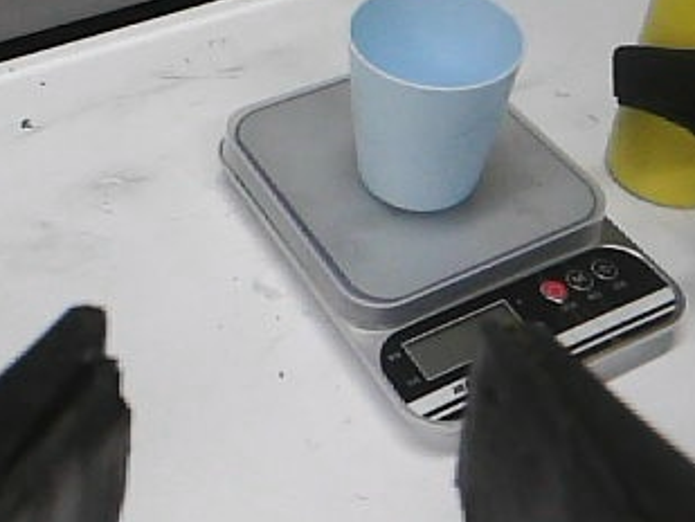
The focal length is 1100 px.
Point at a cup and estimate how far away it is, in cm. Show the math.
Pixel: (437, 50)
Edges: (351, 97), (507, 97)
Apparent size = 507 - 351 = 156 px
Actual size ≈ 6.6 cm
Depth = focal length * actual size / apparent size = 1100 * 6.6 / 156 = 46.5 cm
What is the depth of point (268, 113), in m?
0.554
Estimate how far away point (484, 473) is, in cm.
11.6
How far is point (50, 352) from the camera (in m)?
0.104
